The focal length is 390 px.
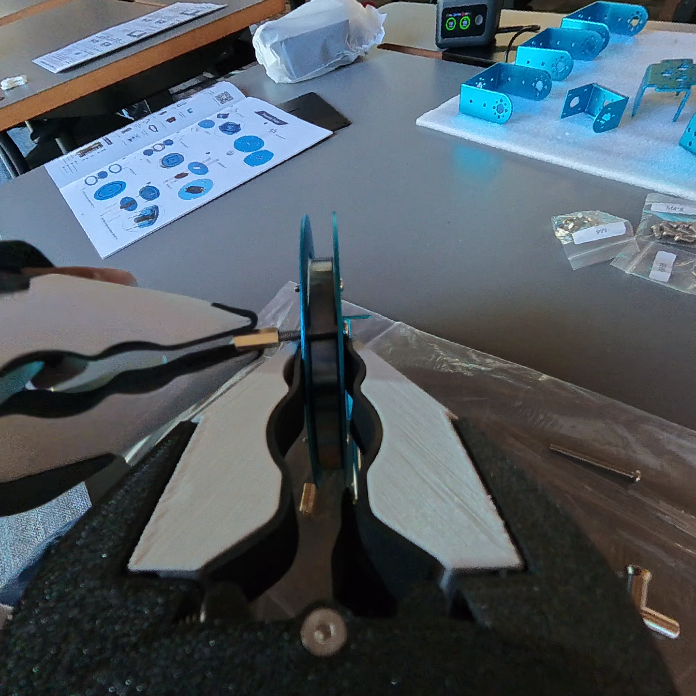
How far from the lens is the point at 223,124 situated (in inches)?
21.03

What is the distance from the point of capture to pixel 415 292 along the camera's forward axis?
11.29 inches

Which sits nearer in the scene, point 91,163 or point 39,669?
point 39,669

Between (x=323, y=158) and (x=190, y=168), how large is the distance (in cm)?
16.0

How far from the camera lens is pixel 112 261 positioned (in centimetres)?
37.6

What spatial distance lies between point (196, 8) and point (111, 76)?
36.4cm

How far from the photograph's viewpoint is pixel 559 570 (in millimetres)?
61

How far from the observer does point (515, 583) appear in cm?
5.9

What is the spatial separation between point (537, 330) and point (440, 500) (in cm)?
20.6

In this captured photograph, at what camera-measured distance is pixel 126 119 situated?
1.130 meters

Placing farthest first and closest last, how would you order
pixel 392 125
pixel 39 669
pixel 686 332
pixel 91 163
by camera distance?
pixel 91 163, pixel 392 125, pixel 686 332, pixel 39 669

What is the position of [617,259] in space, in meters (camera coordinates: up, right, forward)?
(0.056, 0.178, 0.275)

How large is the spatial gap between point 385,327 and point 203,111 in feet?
1.614

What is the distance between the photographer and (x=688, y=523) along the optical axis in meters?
0.169

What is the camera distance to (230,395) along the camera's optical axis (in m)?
0.101

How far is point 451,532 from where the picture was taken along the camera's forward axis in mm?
67

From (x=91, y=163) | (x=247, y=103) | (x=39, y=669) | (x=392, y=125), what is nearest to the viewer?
(x=39, y=669)

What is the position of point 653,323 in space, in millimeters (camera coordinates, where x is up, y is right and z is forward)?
(12, 178, 240)

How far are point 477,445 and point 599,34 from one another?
21.96 inches

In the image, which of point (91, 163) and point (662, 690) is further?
point (91, 163)

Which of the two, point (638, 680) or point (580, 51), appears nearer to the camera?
point (638, 680)

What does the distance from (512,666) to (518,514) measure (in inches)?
1.12

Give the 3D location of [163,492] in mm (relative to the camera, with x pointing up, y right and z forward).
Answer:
(-29, -36, 72)
